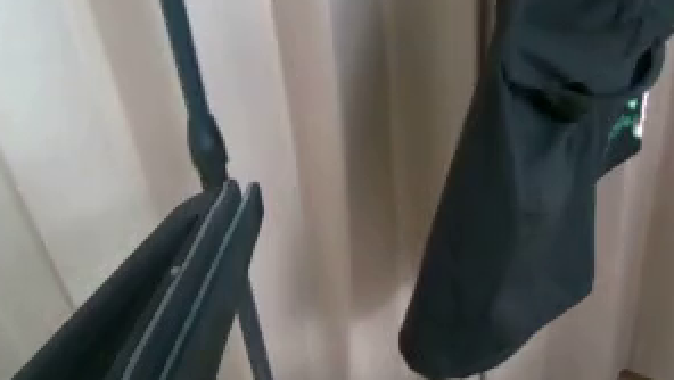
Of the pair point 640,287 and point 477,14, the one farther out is point 640,287.
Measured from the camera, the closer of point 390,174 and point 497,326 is point 497,326.
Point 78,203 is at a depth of 113.4 cm.
